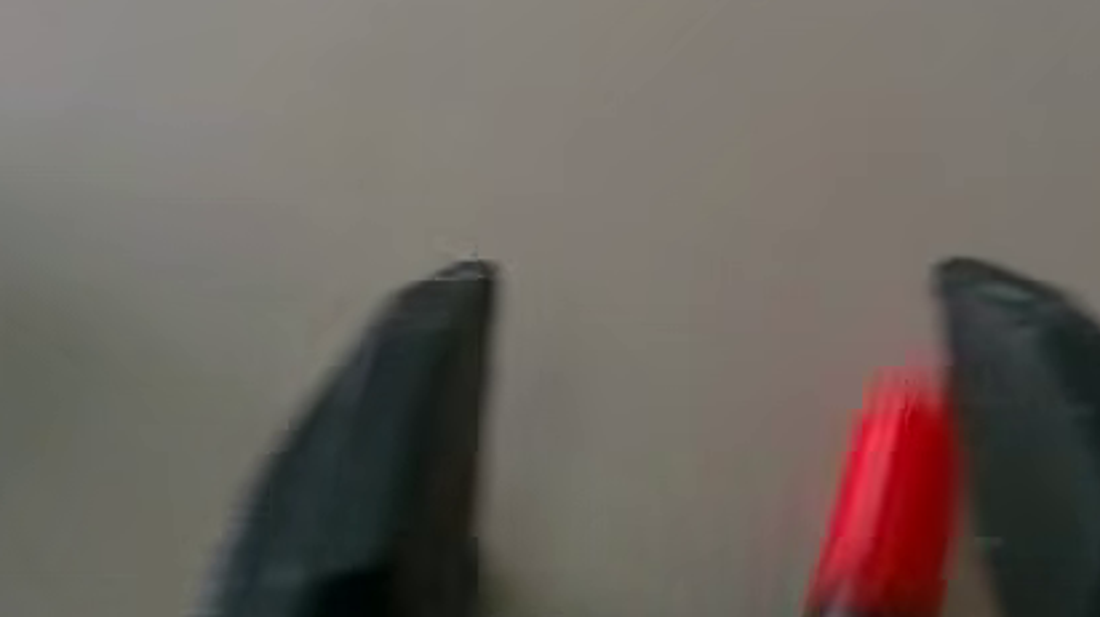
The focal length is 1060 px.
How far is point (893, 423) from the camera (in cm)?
15.3
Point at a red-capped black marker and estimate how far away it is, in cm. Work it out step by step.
Position in the image: (877, 591)
Endpoints: (829, 526), (949, 554)
Apparent size = sqrt((949 - 829)^2 + (554 - 526)^2) = 123 px
Real size: about 1.7 cm
Depth = focal length * real size / apparent size = 1060 * 1.7 / 123 = 14.7 cm
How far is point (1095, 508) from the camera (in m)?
0.082
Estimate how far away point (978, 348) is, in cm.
11.1
